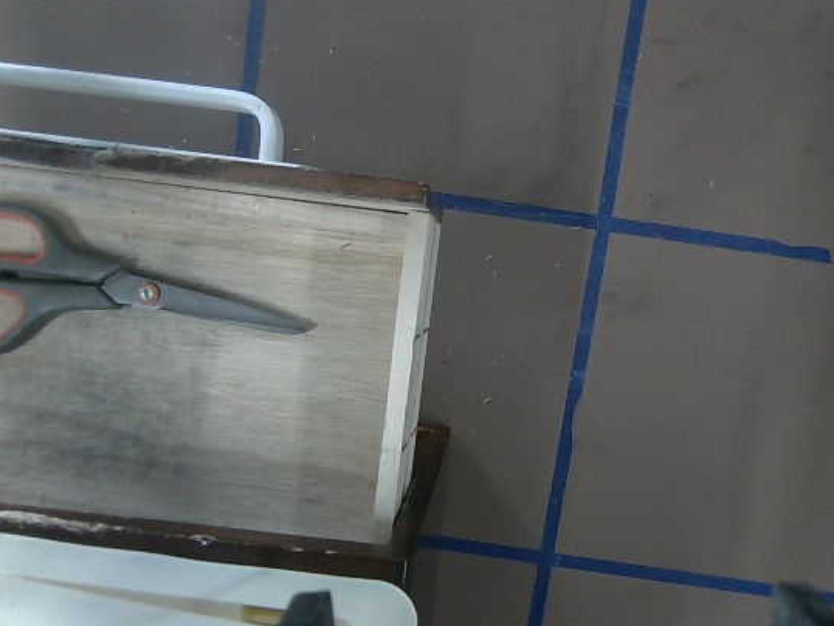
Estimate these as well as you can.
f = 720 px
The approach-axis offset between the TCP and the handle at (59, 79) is 0.190 metres.
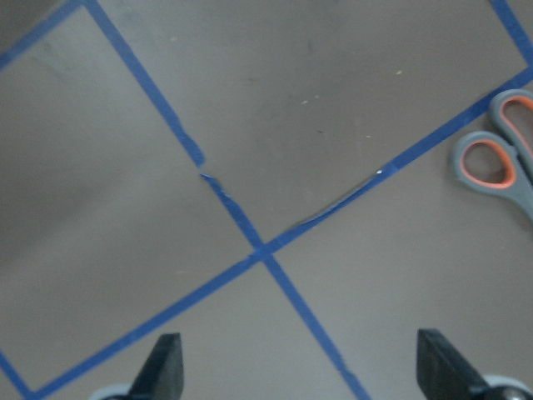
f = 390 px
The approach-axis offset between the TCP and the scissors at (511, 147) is 0.125 metres.
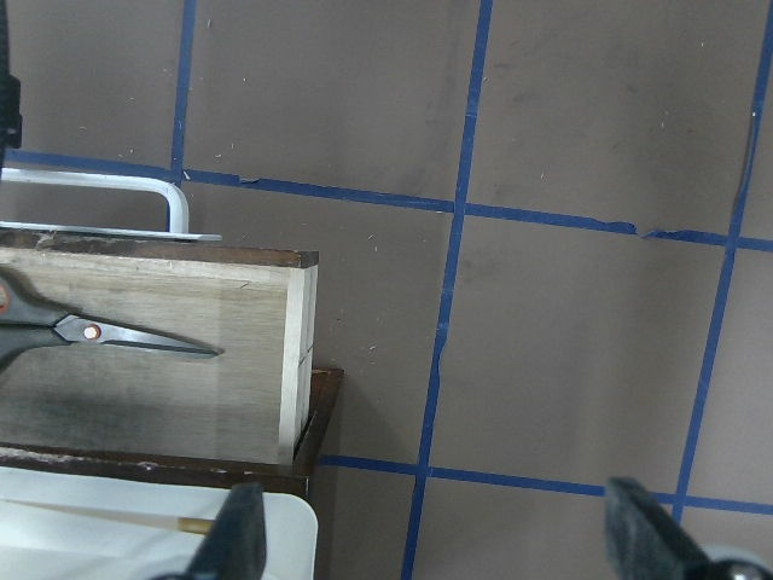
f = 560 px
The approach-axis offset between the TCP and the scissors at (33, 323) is 0.195 metres.
